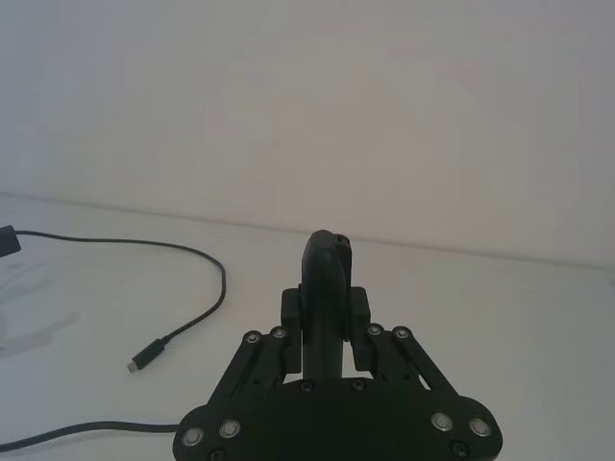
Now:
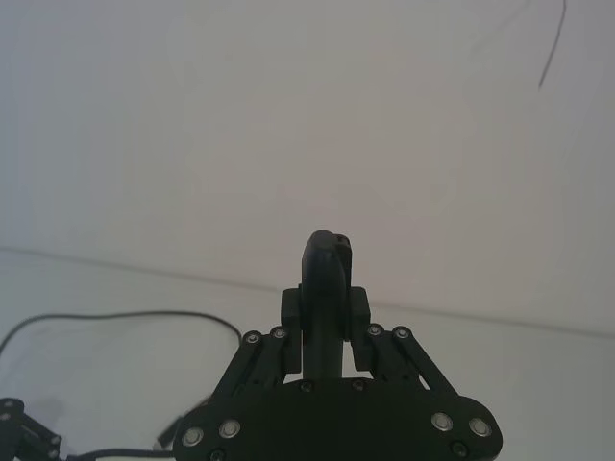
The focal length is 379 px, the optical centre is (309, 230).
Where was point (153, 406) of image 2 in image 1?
[136, 331]
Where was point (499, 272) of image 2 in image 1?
[494, 205]
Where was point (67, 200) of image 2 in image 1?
[41, 134]
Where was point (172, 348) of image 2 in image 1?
[156, 279]
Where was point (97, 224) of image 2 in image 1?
[75, 160]
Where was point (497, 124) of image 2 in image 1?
[500, 41]
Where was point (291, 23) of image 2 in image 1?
out of view
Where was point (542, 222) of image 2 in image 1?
[541, 151]
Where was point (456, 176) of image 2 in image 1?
[455, 101]
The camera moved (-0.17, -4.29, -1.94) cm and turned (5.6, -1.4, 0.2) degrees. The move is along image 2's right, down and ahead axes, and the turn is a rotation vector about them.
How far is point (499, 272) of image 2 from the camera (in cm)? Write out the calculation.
Same point in image 1: (494, 205)
Lens distortion: small
Without the rotation = (494, 205) rotated by (-5.6, 1.4, -0.2) degrees = (505, 241)
Parallax in y = 241 - 272 = -31 px
Pixels from centre = 241 - 230 = 11 px
Depth = (focal length * move down - pixels from centre * move ahead) / parallax = (379 * (-4.29) - 11 * (-1.94)) / (-31) = (-1625.91 - (-21.34)) / (-31) = -1604.57 / (-31) = 51.8 cm
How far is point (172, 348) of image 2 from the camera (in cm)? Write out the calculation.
Same point in image 1: (156, 279)
Lens distortion: small
Without the rotation = (156, 279) rotated by (-5.6, 1.4, -0.2) degrees = (164, 317)
Parallax in y = 317 - 348 = -31 px
Pixels from centre = 317 - 230 = 87 px
Depth = (focal length * move down - pixels from centre * move ahead) / parallax = (379 * (-4.29) - 87 * (-1.94)) / (-31) = (-1625.91 - (-168.78)) / (-31) = -1457.13 / (-31) = 47.0 cm
